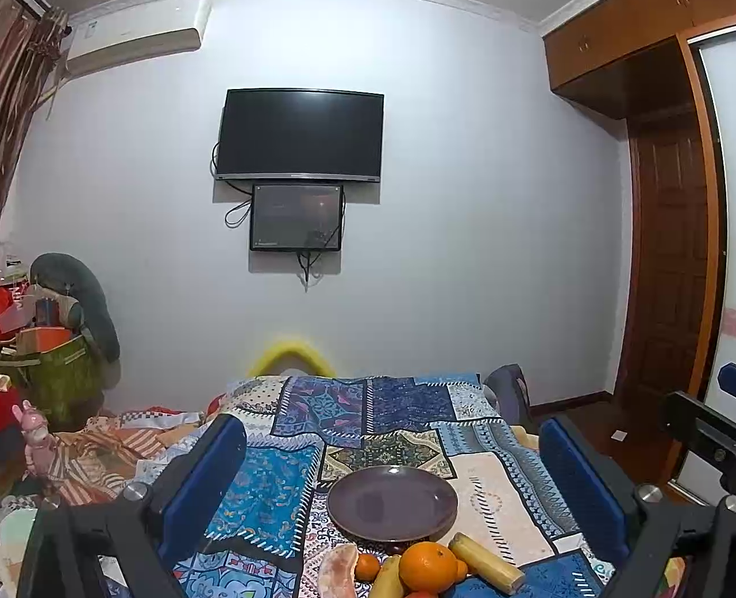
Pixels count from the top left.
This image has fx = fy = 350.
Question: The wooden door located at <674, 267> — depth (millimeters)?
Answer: 1498 mm

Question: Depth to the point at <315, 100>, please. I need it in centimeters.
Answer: 140.4 cm

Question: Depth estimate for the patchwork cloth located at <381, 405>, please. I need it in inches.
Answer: 32.5 in

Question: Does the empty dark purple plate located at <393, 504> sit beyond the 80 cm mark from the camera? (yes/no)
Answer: no

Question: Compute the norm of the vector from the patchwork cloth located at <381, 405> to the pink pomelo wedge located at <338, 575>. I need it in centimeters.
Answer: 52.0 cm

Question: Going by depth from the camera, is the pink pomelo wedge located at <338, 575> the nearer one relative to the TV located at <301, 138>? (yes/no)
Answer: yes

